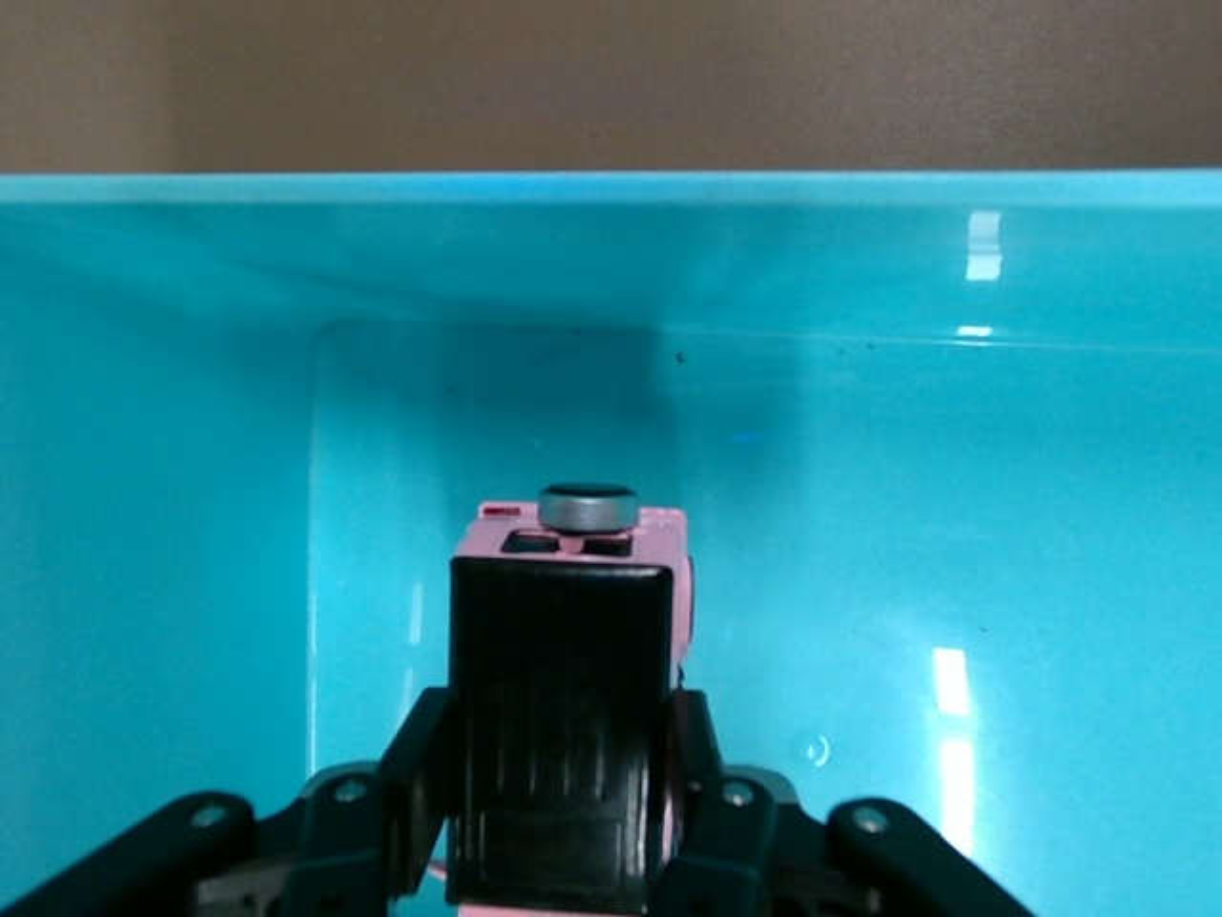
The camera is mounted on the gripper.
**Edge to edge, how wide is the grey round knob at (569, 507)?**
about 0.4 inches

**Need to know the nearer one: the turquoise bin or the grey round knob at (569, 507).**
the grey round knob

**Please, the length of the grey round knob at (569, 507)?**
about 0.8 inches

